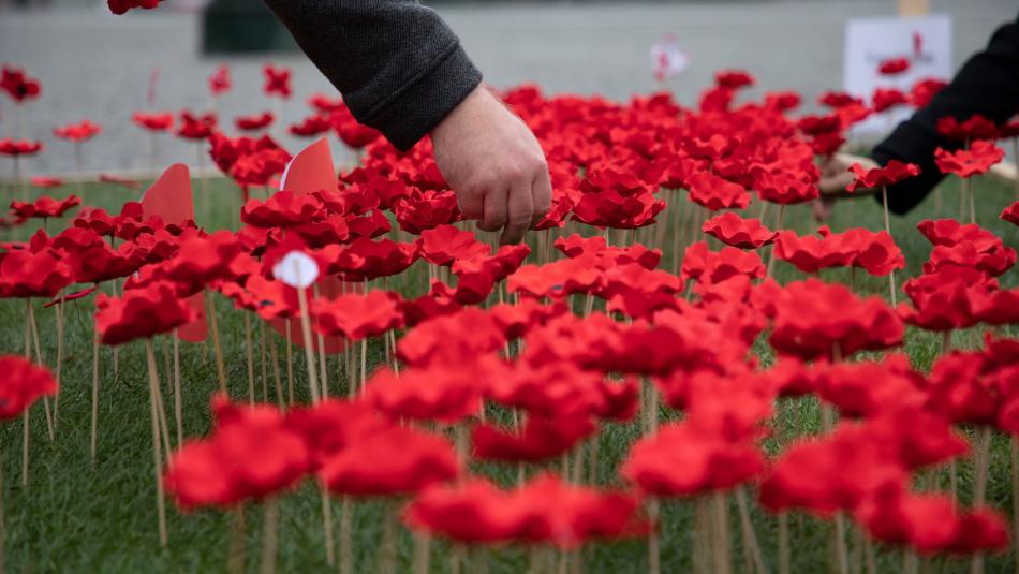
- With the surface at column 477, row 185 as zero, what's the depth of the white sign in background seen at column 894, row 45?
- 1.75 m.
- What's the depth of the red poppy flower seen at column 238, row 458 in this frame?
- 1.02 m.
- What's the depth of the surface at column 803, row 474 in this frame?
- 1.03 m.
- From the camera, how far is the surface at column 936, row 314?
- 1.25 m.
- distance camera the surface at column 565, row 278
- 1.33 m.
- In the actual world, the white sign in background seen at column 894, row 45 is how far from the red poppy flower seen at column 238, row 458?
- 2.40 m.
